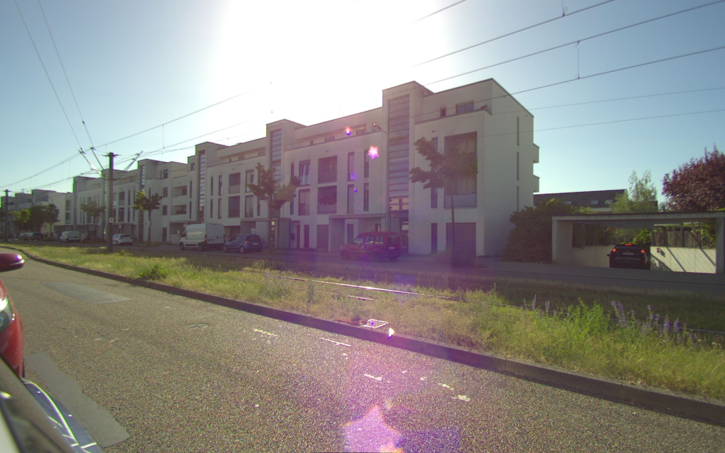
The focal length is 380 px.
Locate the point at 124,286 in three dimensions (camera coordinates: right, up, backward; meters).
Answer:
(-6.22, -1.60, -10.08)

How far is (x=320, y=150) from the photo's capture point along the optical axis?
35767 millimetres

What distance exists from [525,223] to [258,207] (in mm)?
28471

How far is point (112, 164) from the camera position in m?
27.7

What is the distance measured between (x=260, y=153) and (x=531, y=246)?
33.3 metres

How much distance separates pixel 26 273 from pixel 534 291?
17.3 metres

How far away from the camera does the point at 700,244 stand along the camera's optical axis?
22.0m

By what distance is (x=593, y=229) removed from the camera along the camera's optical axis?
85.6ft

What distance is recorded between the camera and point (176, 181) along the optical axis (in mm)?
58204

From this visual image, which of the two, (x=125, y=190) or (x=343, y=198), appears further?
(x=125, y=190)

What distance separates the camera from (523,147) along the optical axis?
3236 cm

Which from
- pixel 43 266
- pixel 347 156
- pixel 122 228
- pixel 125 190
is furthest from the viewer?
pixel 125 190

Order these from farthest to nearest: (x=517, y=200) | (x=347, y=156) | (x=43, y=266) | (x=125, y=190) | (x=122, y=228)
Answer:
(x=125, y=190) → (x=122, y=228) → (x=347, y=156) → (x=517, y=200) → (x=43, y=266)

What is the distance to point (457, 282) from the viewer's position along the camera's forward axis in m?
11.8

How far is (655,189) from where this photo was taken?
48454 millimetres

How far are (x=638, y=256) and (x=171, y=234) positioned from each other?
1880 inches

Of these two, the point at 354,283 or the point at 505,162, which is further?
the point at 505,162

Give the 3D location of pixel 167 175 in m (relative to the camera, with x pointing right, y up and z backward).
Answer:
(-29.75, 7.61, -59.25)

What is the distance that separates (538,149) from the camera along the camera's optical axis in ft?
119

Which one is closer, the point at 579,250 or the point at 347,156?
the point at 579,250

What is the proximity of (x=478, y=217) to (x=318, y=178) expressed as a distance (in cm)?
1619

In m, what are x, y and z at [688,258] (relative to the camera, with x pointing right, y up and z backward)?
(20.20, -1.96, -22.94)

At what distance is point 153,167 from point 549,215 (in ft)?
195
